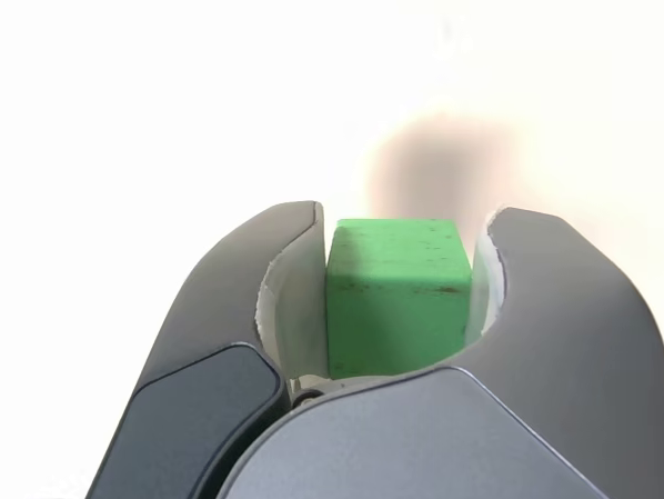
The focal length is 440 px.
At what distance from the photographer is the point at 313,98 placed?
235 mm

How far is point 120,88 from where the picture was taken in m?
0.233

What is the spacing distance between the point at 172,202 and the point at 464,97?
18.0 cm

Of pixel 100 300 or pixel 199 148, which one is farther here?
pixel 100 300

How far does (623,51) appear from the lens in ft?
0.728

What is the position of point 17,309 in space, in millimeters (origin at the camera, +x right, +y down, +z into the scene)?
(-225, 43, 304)

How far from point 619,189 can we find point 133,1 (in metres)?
0.287

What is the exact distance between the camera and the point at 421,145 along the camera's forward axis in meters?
0.246

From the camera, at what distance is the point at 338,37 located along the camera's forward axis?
220 mm

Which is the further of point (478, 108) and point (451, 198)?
point (451, 198)

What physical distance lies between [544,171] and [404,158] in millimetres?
82

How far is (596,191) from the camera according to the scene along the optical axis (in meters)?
0.257

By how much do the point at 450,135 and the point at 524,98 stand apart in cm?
4.2

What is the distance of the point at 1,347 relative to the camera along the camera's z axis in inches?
12.62

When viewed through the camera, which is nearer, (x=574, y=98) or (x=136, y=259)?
(x=574, y=98)

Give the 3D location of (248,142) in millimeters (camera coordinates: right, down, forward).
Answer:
(-48, -61, 247)

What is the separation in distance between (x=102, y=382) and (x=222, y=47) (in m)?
0.269

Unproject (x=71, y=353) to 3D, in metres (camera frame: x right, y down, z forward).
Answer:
(-0.198, 0.079, 0.323)

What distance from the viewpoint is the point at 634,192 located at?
10.14 inches

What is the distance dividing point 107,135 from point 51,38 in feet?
0.176

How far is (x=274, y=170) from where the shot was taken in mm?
254
